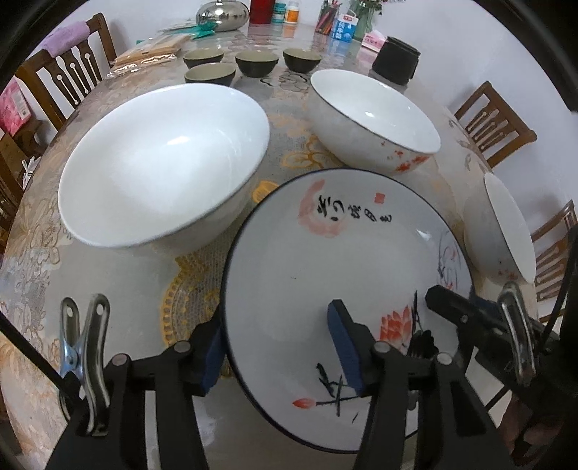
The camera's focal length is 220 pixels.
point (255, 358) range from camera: 0.096 m
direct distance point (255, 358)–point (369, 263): 0.097 m
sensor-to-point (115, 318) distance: 0.111 m
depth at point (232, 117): 0.120 m
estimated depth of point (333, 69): 0.158 m
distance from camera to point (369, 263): 0.144 m
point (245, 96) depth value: 0.111 m
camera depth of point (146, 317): 0.116 m
